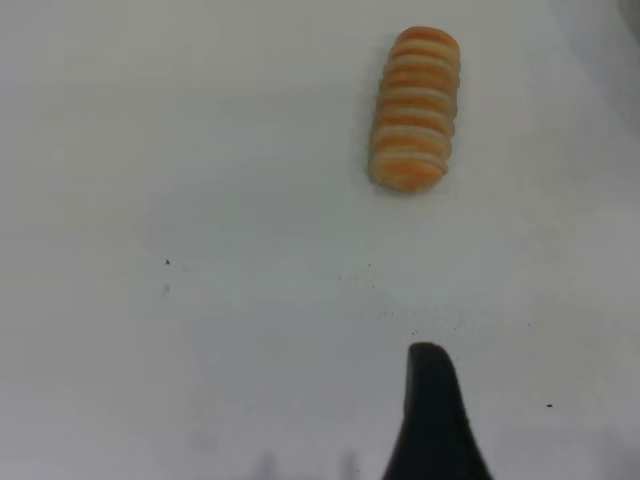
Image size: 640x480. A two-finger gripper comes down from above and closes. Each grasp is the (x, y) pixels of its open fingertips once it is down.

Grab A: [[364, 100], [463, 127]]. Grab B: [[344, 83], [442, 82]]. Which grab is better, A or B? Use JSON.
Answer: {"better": "A", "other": "finger_hits_object"}

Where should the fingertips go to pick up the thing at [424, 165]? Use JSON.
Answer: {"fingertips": [[362, 109], [465, 125]]}

